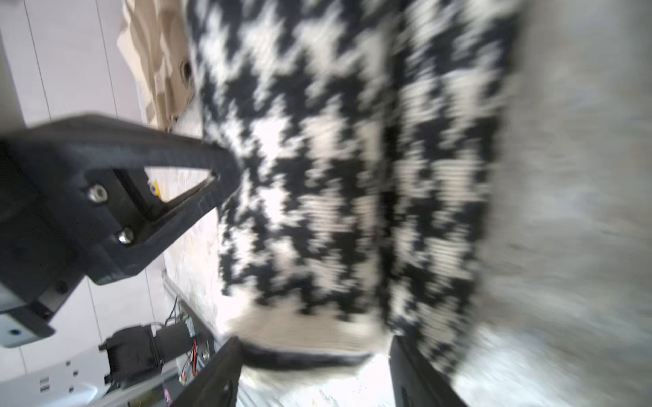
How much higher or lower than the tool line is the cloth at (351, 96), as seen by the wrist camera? up: 8.5cm
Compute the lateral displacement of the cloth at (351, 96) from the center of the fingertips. right: 1.3cm
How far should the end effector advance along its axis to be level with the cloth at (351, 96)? 4.4cm
